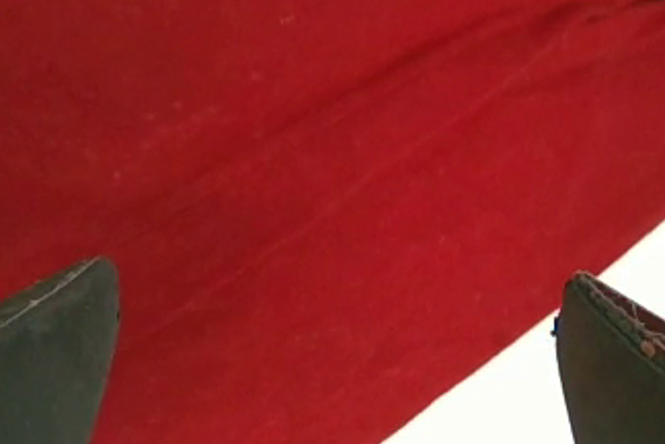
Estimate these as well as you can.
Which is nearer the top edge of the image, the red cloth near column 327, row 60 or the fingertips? the red cloth near column 327, row 60
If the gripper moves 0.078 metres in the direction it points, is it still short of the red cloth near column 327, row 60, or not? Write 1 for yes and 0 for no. 1
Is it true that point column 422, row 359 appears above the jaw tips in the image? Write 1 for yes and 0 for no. 0
